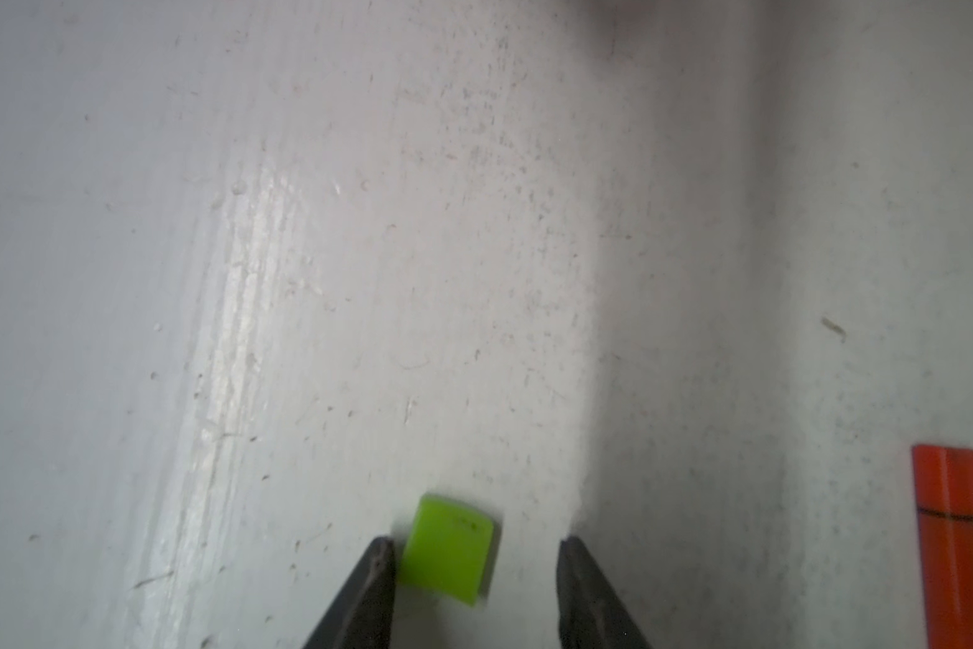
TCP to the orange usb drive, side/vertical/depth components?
right by 0.126m, then down by 0.023m, then forward by 0.003m
